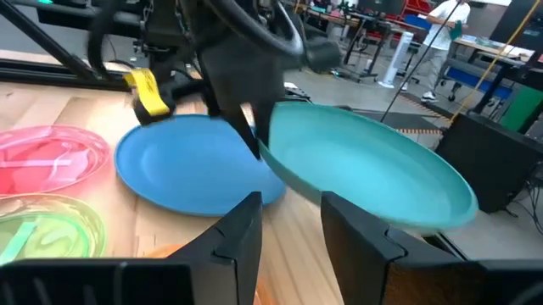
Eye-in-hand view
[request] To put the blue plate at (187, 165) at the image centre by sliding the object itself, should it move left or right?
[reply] right
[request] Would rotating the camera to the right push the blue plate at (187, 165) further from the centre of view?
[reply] yes
